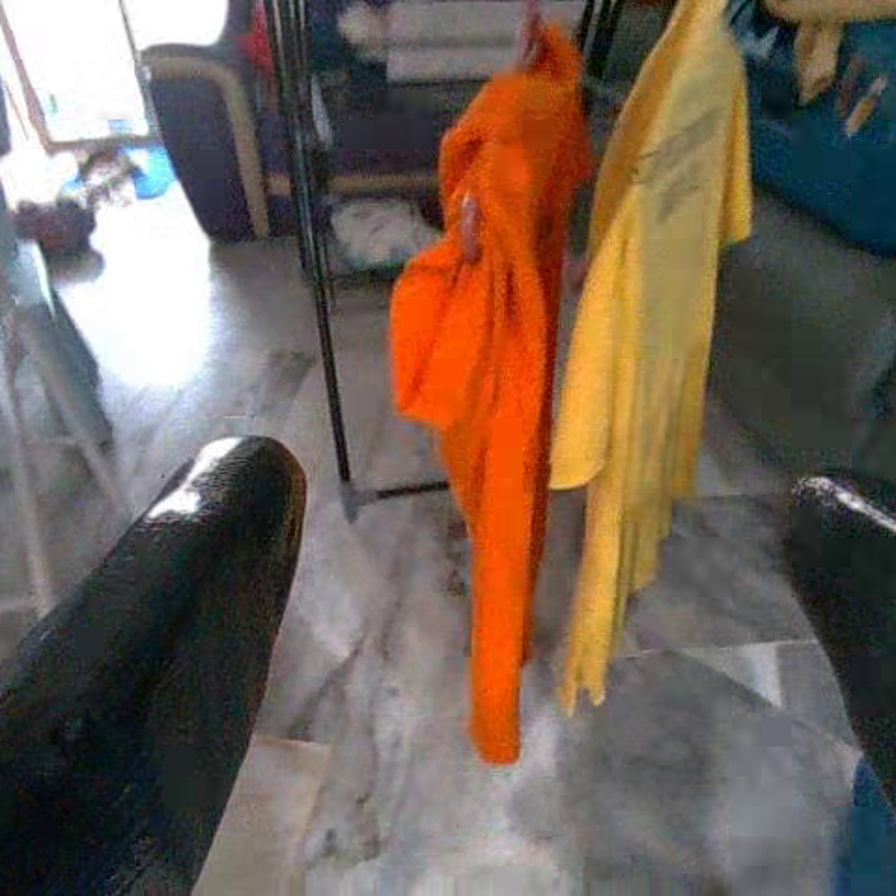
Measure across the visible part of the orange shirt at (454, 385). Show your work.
Real size ~ 11.4 cm
Edge pixels: (394, 378), (550, 397)
Size in pixels = sqrt((550 - 394)**2 + (397 - 378)**2) = 157 px
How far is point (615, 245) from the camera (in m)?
0.500
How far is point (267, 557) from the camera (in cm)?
8.6
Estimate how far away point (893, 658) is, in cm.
7.9
